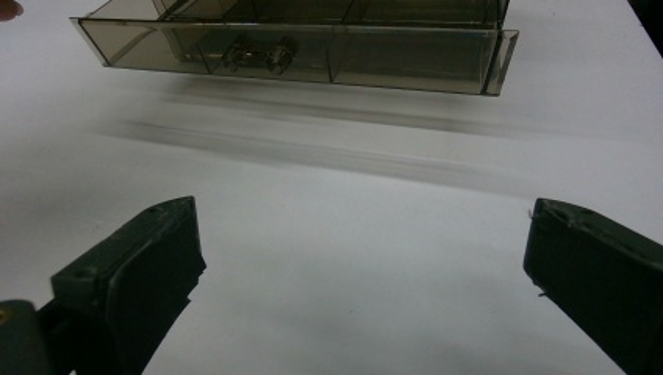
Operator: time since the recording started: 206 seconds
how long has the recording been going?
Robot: 206 seconds
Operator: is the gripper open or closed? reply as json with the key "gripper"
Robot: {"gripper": "open"}
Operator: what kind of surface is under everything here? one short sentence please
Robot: it's a plain, flat white surface.
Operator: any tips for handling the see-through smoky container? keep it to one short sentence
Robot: grip it gently by a wall and keep it level so whatever's inside doesn't slide around.
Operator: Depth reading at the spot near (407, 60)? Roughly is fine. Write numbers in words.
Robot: fifteen centimetres
